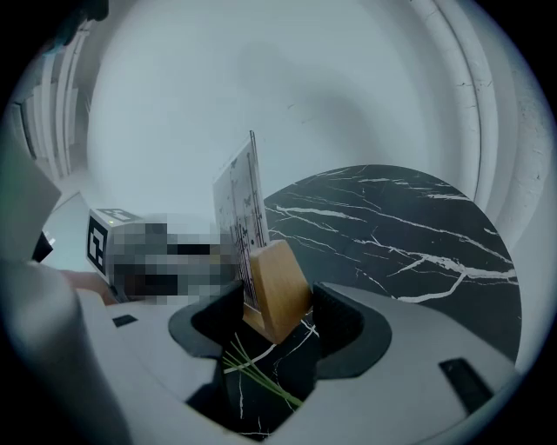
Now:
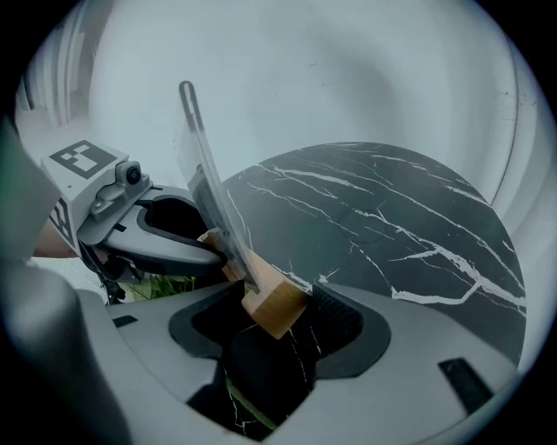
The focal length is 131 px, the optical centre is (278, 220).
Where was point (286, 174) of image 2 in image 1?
[289, 212]
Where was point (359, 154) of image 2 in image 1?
[347, 181]
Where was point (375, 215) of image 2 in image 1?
[370, 241]
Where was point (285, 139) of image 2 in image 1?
[279, 177]
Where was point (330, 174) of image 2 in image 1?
[327, 208]
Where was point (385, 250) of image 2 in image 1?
[382, 269]
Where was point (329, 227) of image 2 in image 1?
[336, 259]
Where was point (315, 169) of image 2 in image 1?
[313, 205]
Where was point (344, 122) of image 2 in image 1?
[328, 151]
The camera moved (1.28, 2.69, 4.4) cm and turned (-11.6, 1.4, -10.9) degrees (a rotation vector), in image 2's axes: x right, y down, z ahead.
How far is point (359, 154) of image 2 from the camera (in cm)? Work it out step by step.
Same point in image 1: (347, 181)
Lens distortion: too large to triangulate
Depth ≈ 27.8 cm
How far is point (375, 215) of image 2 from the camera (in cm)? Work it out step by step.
Same point in image 1: (370, 241)
Lens distortion: too large to triangulate
Depth ≈ 13.7 cm
